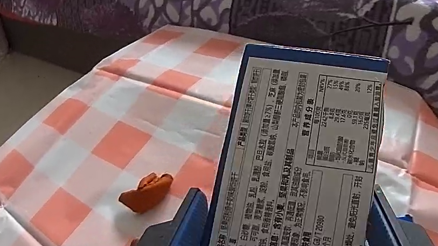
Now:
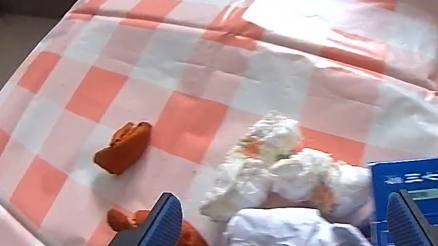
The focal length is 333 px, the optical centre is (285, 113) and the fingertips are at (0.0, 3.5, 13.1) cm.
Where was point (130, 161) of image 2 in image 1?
[152, 204]
